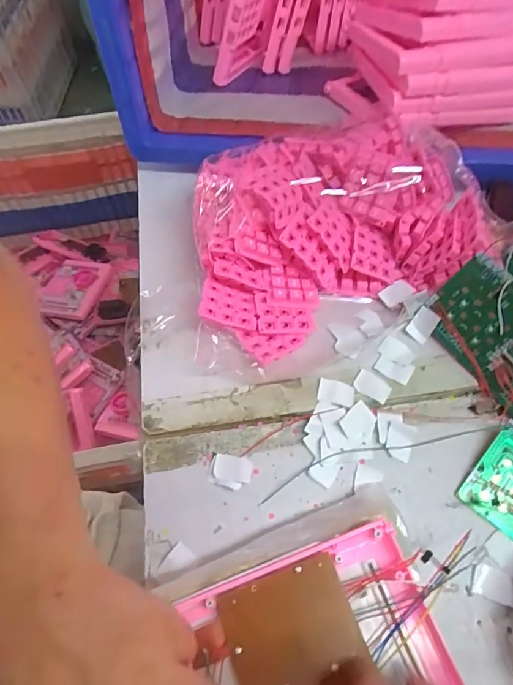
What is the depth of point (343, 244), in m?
0.350
